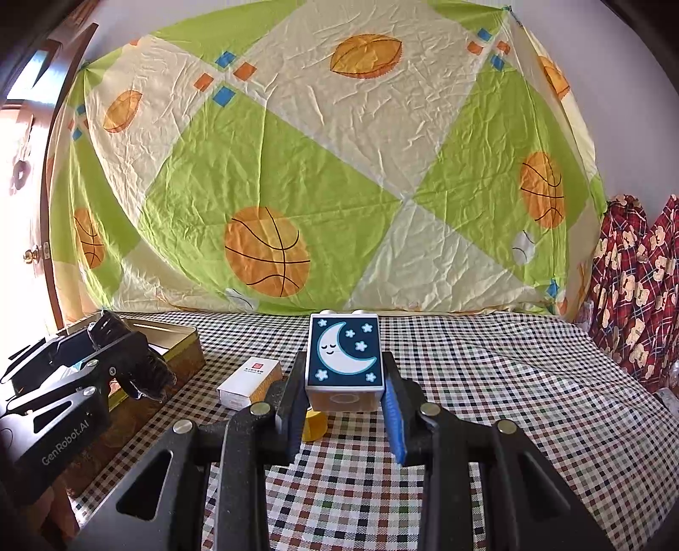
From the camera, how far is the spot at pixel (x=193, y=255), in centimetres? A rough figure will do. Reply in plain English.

From where the picture was taken, the spot at pixel (x=193, y=255) is about 43 cm away.

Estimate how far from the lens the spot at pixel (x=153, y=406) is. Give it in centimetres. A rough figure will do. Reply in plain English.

The spot at pixel (x=153, y=406) sits 21 cm from the camera.

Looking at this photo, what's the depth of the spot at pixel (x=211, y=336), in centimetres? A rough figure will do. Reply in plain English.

From the viewpoint of this photo, the spot at pixel (x=211, y=336) is 40 cm away.

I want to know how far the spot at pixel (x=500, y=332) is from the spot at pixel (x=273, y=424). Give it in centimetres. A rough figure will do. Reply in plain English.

The real-world distance between the spot at pixel (x=500, y=332) and the spot at pixel (x=273, y=424) is approximately 42 cm.

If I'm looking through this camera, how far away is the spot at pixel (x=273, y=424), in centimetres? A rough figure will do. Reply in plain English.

The picture puts the spot at pixel (x=273, y=424) at a depth of 7 cm.

